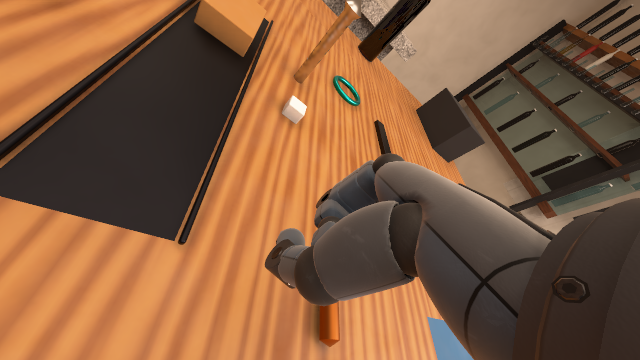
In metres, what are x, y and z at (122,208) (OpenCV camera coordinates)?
(-0.134, 0.019, 0.156)

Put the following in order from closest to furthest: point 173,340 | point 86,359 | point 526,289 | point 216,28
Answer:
1. point 526,289
2. point 86,359
3. point 173,340
4. point 216,28

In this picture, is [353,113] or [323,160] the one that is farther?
[353,113]

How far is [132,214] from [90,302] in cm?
5.4

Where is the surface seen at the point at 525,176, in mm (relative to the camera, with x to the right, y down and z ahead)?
(2722, -46, 3044)

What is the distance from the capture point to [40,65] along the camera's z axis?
166 mm

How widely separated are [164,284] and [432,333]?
333 millimetres

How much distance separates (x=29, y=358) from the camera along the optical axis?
4.18 inches

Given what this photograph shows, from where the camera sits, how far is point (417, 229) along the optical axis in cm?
6.6

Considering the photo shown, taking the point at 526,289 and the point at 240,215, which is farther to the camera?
the point at 240,215

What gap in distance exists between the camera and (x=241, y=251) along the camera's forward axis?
0.196 meters

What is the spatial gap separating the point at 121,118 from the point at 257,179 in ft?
0.397

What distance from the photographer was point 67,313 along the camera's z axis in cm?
12.0

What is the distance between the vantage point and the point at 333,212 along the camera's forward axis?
0.122 metres

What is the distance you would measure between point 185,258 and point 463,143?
936mm

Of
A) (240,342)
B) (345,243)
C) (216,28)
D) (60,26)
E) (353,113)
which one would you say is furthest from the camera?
(353,113)

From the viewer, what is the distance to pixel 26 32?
171 millimetres

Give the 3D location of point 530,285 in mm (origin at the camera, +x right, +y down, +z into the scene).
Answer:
(37, 18, 40)

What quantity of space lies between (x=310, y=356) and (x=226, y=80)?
31.0cm

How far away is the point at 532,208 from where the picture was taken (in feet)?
9.923

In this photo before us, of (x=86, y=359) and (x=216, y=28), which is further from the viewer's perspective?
(x=216, y=28)

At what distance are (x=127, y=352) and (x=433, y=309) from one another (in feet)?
1.191

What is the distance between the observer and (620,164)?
239.7cm
